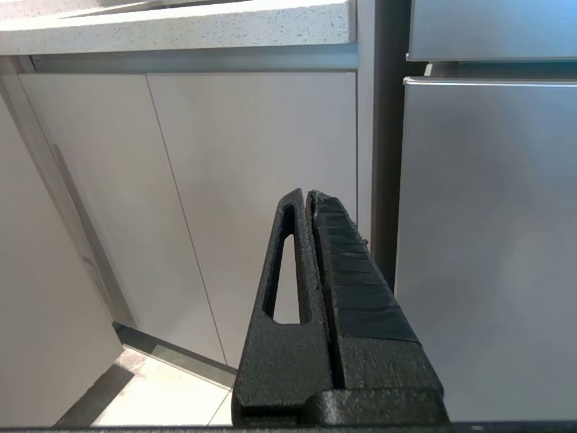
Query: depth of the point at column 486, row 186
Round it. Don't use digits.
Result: thirty-four centimetres
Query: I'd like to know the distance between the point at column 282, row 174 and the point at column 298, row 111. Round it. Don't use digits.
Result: ten centimetres
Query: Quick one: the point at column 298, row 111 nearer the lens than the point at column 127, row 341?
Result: yes
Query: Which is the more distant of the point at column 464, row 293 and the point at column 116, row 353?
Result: the point at column 116, row 353
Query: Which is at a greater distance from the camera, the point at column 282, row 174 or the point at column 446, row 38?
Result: the point at column 282, row 174
